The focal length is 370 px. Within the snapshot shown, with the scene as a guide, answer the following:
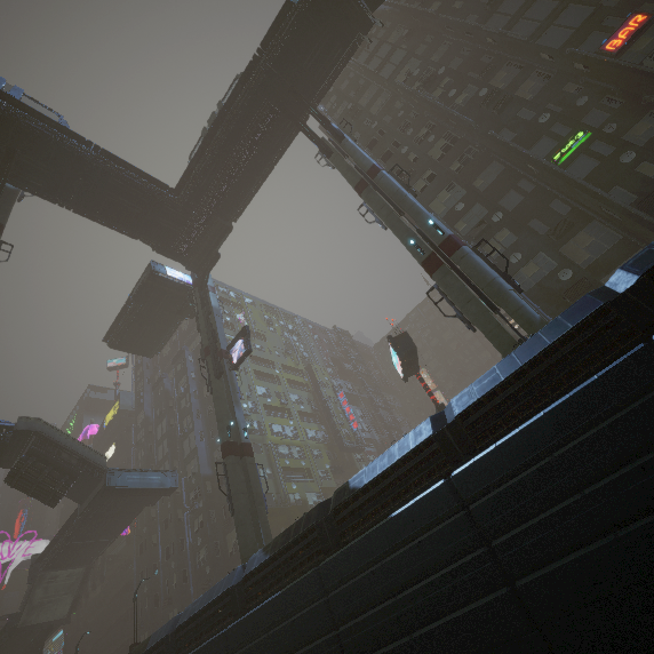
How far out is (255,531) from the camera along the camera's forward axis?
21.4 metres

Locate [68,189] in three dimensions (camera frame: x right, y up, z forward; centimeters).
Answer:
(-1945, 1029, 2817)

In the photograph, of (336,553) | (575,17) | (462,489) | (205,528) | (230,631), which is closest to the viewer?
(462,489)

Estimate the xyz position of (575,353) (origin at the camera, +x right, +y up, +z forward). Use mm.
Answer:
(6670, -736, 9689)

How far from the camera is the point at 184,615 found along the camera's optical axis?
18.0 metres

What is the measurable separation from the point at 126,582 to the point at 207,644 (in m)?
41.7

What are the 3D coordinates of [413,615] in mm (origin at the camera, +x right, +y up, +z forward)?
(2392, -8015, 9844)

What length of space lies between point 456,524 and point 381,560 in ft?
9.89

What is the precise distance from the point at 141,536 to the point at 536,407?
157ft

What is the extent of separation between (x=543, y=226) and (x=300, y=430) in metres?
37.2

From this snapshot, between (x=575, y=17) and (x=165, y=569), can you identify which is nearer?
(x=575, y=17)

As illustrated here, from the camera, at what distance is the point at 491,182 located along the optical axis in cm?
2598

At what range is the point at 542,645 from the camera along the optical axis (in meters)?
7.95

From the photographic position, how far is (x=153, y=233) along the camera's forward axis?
32592mm

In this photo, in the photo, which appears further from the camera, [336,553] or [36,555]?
[36,555]

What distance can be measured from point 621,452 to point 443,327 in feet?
242

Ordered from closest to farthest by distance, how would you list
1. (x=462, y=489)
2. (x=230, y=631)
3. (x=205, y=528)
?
(x=462, y=489)
(x=230, y=631)
(x=205, y=528)

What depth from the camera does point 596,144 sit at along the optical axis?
2023 centimetres

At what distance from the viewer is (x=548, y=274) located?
776 inches

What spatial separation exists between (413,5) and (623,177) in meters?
30.4

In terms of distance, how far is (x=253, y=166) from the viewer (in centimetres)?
3158

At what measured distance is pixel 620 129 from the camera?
68.6ft

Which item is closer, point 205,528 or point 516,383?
point 516,383
